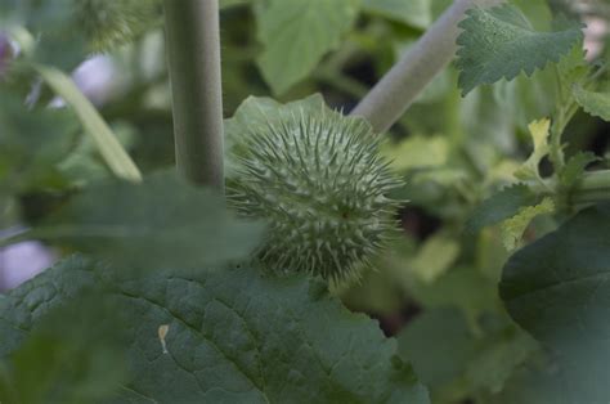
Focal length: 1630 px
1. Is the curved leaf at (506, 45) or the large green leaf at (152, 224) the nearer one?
the large green leaf
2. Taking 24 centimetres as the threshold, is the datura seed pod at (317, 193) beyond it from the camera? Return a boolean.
true
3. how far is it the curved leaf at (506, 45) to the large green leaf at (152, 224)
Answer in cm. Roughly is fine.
roughly 14 centimetres
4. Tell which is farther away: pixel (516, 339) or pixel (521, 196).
pixel (516, 339)
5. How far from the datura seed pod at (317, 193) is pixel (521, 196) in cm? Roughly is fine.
roughly 6 centimetres
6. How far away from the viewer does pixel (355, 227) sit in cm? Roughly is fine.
roughly 41 centimetres
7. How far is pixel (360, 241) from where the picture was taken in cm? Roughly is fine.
roughly 41 centimetres
